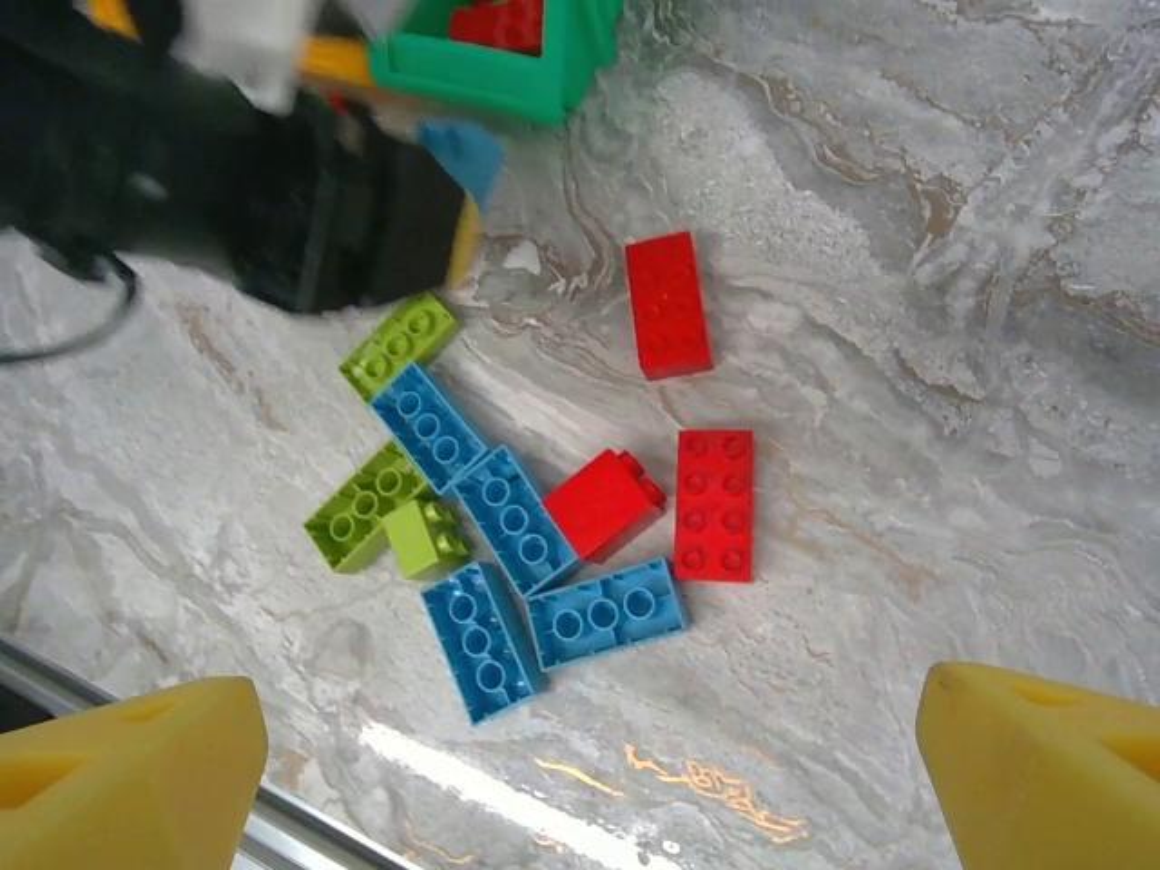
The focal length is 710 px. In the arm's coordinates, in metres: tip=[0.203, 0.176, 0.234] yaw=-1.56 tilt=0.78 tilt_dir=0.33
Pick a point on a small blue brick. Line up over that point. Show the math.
Small blue brick: at (481, 633)
Going straight down, the gripper lands at: (744, 662)
Offset right in the picture ≈ -0.112 m
Offset up in the picture ≈ 0.014 m
Picture right, in the arm's axes = (cos(yaw), sin(yaw)) = (cos(-1.56), sin(-1.56)) = (0.011, -1.000)
Picture up, in the arm's axes = (-sin(yaw), cos(yaw)) = (1.000, 0.011)
Move = offset right × picture right + offset up × picture up = -0.112 × (0.011, -1.000) + 0.014 × (1.000, 0.011) = (0.013, 0.112) m
Target = tip + move = (0.203, 0.176) + (0.013, 0.112) = (0.216, 0.288) m
Length of the move = √(0.013² + 0.112²) = 0.113 m
Lined up already (within 0.02 m)? 0.113 ≥ 0.02, so no
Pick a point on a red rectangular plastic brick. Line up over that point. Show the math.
Red rectangular plastic brick: at (715, 457)
Going straight down, the gripper lands at: (744, 662)
Offset right in the picture ≈ -0.004 m
Offset up in the picture ≈ 0.084 m
Picture right, in the arm's axes = (cos(yaw), sin(yaw)) = (cos(-1.56), sin(-1.56)) = (0.011, -1.000)
Picture up, in the arm's axes = (-sin(yaw), cos(yaw)) = (1.000, 0.011)
Move = offset right × picture right + offset up × picture up = -0.004 × (0.011, -1.000) + 0.084 × (1.000, 0.011) = (0.084, 0.005) m
Target = tip + move = (0.203, 0.176) + (0.084, 0.005) = (0.287, 0.181) m
Length of the move = √(0.084² + 0.005²) = 0.084 m
Lined up already (within 0.02 m)? 0.084 ≥ 0.02, so no
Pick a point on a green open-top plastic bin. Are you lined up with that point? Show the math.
Green open-top plastic bin: at (421, 62)
Going straight down, the gripper lands at: (744, 662)
Offset right in the picture ≈ -0.138 m
Offset up in the picture ≈ 0.304 m
Picture right, in the arm's axes = (cos(yaw), sin(yaw)) = (cos(-1.56), sin(-1.56)) = (0.011, -1.000)
Picture up, in the arm's axes = (-sin(yaw), cos(yaw)) = (1.000, 0.011)
Move = offset right × picture right + offset up × picture up = -0.138 × (0.011, -1.000) + 0.304 × (1.000, 0.011) = (0.302, 0.141) m
Target = tip + move = (0.203, 0.176) + (0.302, 0.141) = (0.505, 0.317) m
Length of the move = √(0.302² + 0.141²) = 0.333 m
Lined up (within 0.02 m)? 0.333 ≥ 0.02, so no
